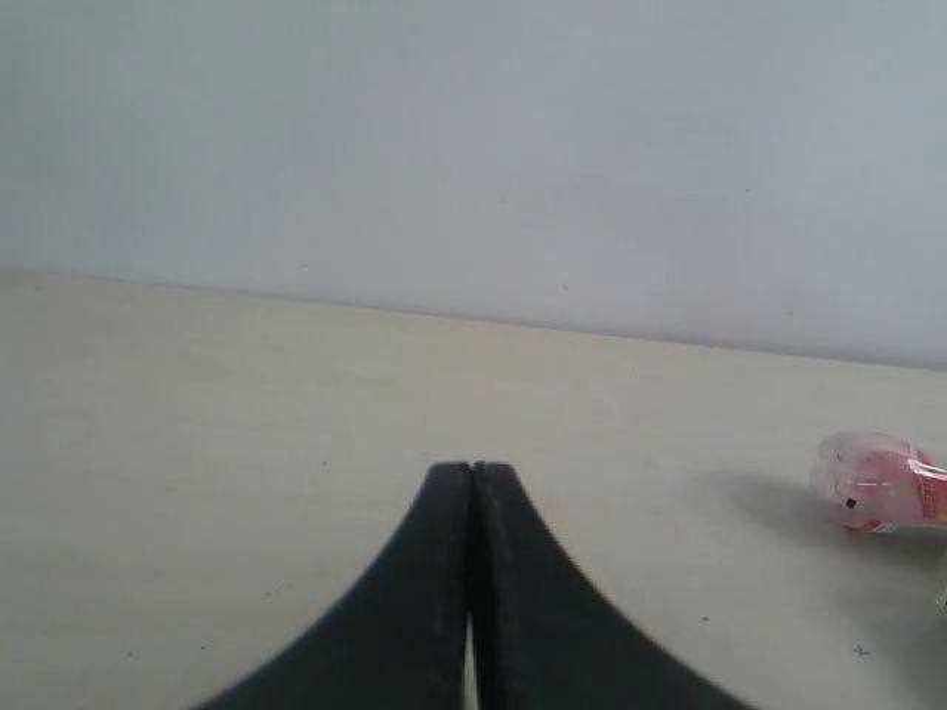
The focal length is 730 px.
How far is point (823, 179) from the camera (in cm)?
69.8
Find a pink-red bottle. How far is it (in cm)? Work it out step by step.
Pixel: (881, 482)
Endpoints: (878, 432), (878, 533)
Apparent span = 533 - 432 = 101 px
True span ~ 6.7 cm
Distance from the camera = focal length * true span / apparent span = 730 * 6.7 / 101 = 48.4 cm
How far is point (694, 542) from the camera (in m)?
0.466
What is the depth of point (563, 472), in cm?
50.9
